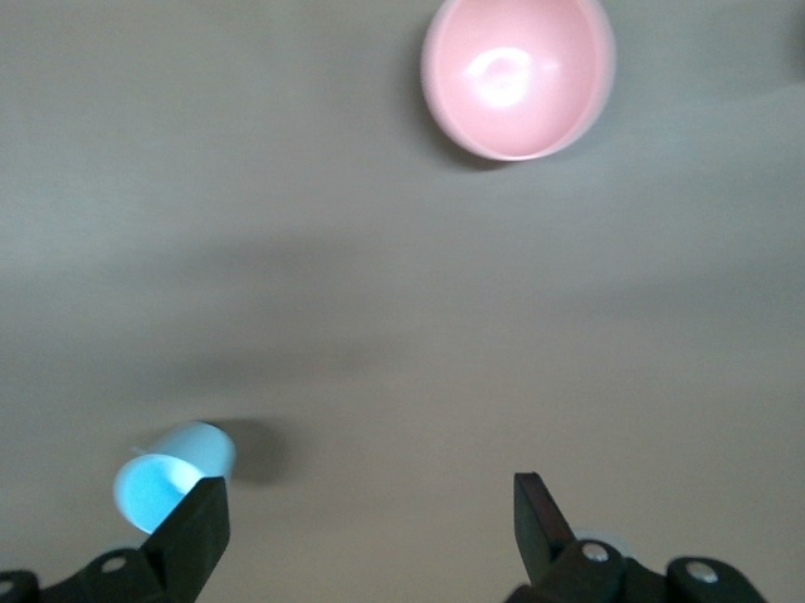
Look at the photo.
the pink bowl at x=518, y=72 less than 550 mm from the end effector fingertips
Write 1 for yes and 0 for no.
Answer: 1
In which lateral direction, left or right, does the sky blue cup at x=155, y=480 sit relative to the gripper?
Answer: left
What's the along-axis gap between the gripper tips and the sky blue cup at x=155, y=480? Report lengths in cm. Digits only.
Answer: 24.9
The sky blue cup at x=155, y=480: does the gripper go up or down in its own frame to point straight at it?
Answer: down
